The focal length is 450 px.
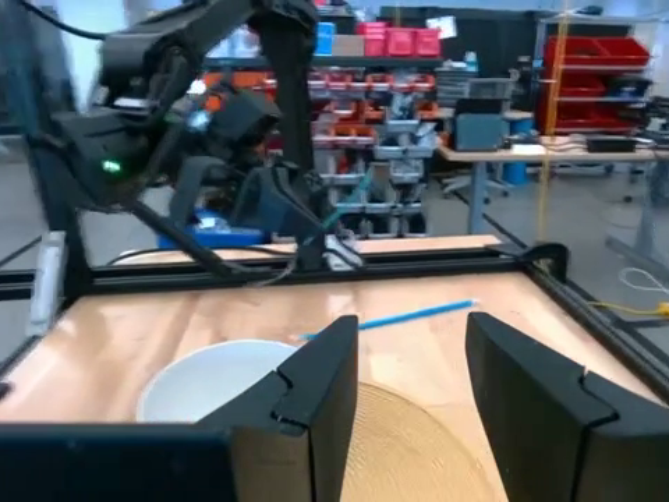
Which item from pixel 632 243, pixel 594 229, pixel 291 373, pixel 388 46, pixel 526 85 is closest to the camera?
pixel 291 373

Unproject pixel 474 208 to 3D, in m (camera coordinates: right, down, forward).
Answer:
(0.867, -0.262, 2.712)

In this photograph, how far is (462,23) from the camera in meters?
3.98

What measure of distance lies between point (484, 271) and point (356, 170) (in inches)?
62.52

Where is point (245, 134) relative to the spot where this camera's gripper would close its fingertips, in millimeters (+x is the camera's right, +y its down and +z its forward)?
(-98, -124, 304)

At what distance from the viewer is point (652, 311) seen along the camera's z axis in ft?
7.09

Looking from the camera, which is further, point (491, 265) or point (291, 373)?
point (491, 265)

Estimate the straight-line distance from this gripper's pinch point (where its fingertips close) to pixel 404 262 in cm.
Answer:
67.7

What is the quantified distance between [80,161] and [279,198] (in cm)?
15.8

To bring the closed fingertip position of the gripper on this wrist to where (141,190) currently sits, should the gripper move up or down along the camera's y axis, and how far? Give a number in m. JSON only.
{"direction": "up", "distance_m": 0.072}

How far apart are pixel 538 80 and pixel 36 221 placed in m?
4.25

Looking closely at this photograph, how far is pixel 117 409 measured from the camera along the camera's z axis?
0.48 m

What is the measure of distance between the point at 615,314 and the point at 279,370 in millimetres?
2555

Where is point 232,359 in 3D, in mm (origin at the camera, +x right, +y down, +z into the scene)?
(-100, 107, 452)

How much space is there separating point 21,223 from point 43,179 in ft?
10.95

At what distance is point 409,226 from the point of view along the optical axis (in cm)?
242.0

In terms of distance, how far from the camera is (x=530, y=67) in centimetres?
395.7

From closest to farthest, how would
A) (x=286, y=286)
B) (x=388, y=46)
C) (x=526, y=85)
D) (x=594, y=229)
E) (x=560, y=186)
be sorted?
(x=286, y=286), (x=388, y=46), (x=594, y=229), (x=526, y=85), (x=560, y=186)

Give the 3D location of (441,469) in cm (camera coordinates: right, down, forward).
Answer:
(9.4, 19.1, 38.4)

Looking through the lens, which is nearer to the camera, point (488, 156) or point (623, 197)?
point (488, 156)

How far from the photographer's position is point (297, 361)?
0.08 meters

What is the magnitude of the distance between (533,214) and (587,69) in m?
1.71

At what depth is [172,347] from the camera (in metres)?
0.58

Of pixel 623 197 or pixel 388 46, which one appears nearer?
pixel 388 46

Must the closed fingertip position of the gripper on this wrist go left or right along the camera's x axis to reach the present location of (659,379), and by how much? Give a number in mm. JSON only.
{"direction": "right", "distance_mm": 335}

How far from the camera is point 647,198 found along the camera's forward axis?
2570 millimetres

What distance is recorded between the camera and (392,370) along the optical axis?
52.2 cm
